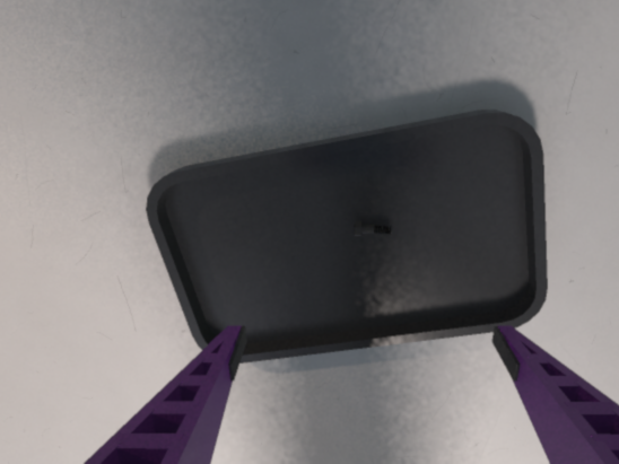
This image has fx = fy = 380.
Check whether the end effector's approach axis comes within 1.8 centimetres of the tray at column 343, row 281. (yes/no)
No
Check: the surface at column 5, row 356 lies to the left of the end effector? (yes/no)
Yes
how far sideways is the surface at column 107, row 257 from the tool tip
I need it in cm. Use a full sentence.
The left/right displacement of the surface at column 107, row 257 relative to the tool tip is 15.3 centimetres left.
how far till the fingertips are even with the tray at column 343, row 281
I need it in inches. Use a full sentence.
Only counting the approach direction, the tray at column 343, row 281 is forward of the fingertip plane by 3.9 inches.
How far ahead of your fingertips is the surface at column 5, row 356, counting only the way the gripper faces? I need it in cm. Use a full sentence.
Projected onto the approach axis, the distance from the fingertips to the surface at column 5, row 356 comes to 11.3 centimetres.
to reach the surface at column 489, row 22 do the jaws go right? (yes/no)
Yes
